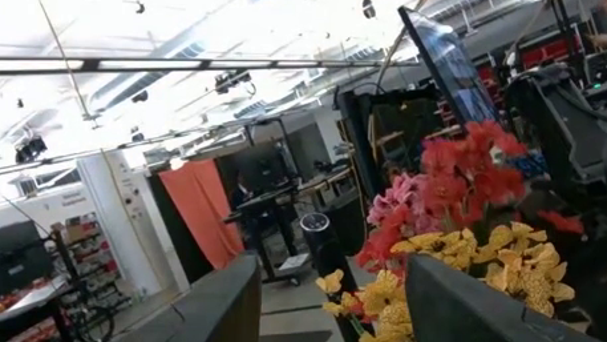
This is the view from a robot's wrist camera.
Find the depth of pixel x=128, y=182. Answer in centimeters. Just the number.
569.3
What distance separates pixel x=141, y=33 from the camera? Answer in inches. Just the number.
159.5
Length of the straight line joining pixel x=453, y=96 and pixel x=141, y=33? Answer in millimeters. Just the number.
3726
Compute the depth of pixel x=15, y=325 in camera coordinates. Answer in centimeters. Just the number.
265.3
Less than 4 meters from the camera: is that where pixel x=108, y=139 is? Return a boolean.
false
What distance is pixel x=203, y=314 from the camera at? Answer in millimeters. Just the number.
70
